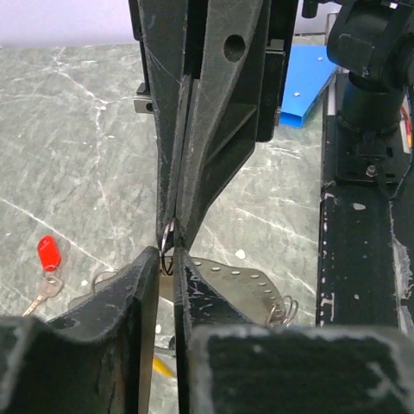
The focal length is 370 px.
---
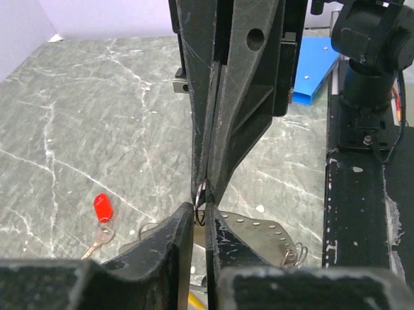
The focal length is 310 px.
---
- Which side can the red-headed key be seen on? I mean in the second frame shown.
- Left.
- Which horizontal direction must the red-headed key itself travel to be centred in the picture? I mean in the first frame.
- Right.
